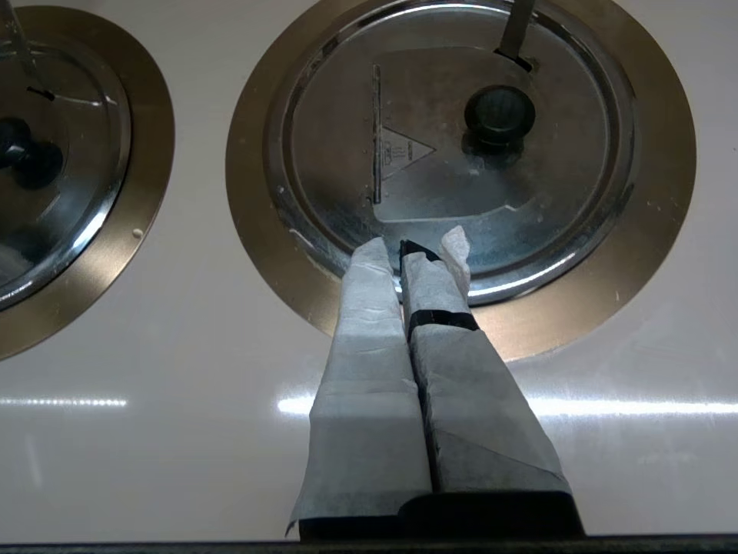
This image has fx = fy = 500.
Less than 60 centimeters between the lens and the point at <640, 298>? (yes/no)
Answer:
yes
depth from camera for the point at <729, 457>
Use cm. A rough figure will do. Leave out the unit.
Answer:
25
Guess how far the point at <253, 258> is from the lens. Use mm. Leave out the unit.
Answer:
308
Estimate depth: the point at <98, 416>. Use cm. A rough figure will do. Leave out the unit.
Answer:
29
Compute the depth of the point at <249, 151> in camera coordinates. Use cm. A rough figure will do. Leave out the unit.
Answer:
34
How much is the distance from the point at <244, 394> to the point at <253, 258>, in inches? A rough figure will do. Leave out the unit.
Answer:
3
